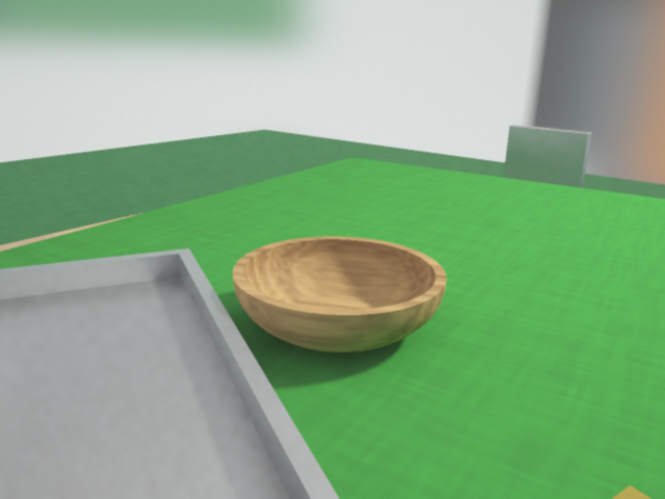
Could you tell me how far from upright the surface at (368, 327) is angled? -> 11°
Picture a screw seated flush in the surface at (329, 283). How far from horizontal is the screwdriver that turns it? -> 51°
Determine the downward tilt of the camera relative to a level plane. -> 19°
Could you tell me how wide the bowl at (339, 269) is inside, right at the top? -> 3 inches
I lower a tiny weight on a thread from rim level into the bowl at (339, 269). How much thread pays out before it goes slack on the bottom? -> 1 inch
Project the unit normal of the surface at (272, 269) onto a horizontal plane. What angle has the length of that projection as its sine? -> 66°
